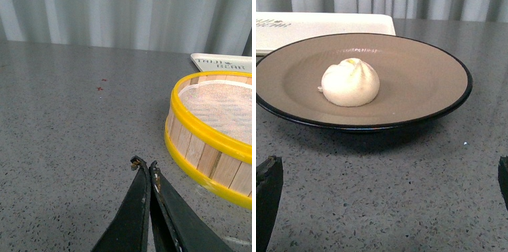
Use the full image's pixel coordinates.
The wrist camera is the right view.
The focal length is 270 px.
### Where is the plate seen at (430, 85) left-right relative to the gripper fingers, and how far? Use m. Answer in JSON. Use signs: + is right.
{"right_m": 0.063}

### Could you estimate how far the bun seen at (349, 83) is from the fingertips of the gripper? Use m. Answer in JSON.
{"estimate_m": 0.155}

### Along the line the hand is pointing, how far ahead of the fingertips does the plate seen at (430, 85) lie? Use m. Answer in JSON.
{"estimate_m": 0.180}

